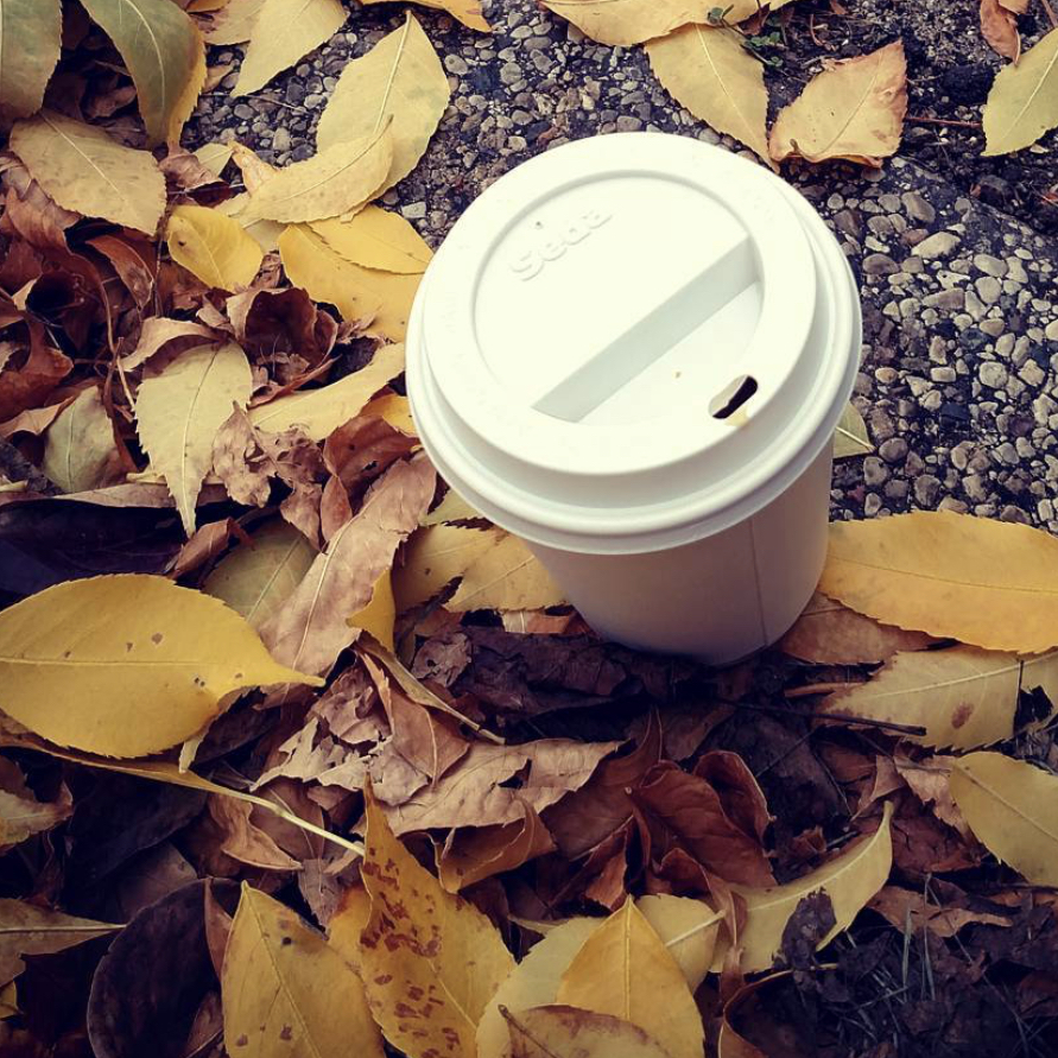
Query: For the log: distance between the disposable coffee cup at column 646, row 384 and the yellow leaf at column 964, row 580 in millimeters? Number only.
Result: 112
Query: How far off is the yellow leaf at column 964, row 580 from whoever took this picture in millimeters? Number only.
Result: 403
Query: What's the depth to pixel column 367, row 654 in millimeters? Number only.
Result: 404
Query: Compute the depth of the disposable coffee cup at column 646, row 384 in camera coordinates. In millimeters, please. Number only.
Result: 340
